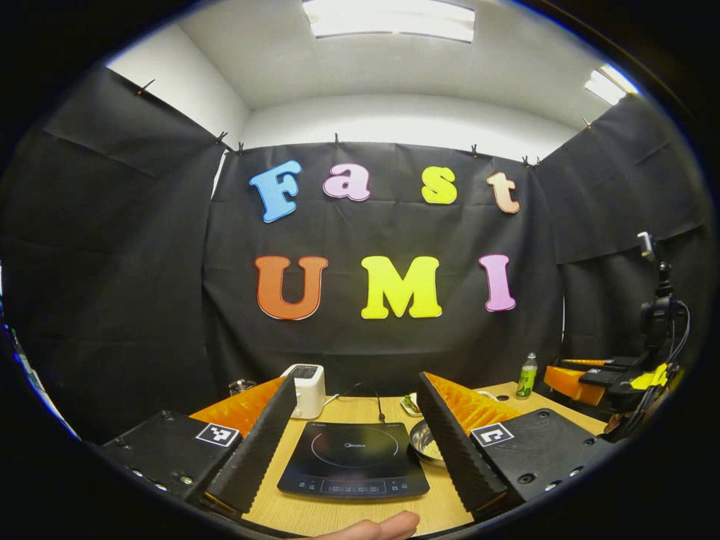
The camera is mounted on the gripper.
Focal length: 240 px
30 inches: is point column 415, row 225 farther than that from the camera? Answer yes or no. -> Yes.
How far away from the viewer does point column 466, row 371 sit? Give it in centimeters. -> 93.6 centimeters.
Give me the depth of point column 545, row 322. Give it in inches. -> 36.4 inches.
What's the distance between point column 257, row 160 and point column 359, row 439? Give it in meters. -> 1.603 meters.
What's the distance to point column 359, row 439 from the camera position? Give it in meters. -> 0.465 meters.
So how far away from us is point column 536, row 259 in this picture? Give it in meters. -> 0.990 meters.
